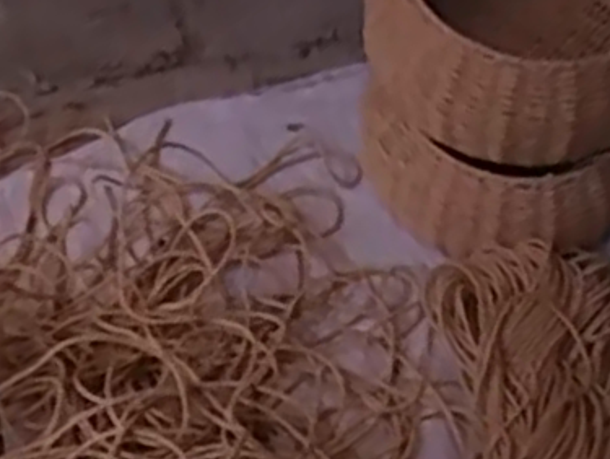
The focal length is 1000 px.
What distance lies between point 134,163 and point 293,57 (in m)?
0.280

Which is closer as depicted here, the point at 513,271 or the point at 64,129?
the point at 513,271

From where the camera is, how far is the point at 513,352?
3.133ft

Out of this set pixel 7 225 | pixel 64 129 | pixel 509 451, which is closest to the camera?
pixel 509 451

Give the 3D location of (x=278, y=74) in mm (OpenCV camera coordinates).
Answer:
(-33, -200, 1318)

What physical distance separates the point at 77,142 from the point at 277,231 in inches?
10.64

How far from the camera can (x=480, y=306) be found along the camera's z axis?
99.5 cm

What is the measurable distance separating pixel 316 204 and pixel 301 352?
0.671 feet

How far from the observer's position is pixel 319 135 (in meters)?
1.227

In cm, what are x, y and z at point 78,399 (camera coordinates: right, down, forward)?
(-20.8, 15.7, 92.1)

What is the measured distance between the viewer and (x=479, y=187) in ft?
3.396

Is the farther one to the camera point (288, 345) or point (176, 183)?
point (176, 183)

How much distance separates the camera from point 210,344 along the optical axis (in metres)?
1.019

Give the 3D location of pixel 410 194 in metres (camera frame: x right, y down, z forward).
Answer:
(0.114, -0.037, 1.080)

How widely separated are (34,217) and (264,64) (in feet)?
1.193

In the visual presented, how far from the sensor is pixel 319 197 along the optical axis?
1.146 metres

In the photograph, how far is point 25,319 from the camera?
3.327 feet

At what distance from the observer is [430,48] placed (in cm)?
96.6

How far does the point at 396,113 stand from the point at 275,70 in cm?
30.8

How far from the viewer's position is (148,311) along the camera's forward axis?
1.022 meters

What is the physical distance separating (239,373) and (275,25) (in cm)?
49.1

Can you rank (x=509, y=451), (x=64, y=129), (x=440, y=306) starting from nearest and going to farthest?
1. (x=509, y=451)
2. (x=440, y=306)
3. (x=64, y=129)
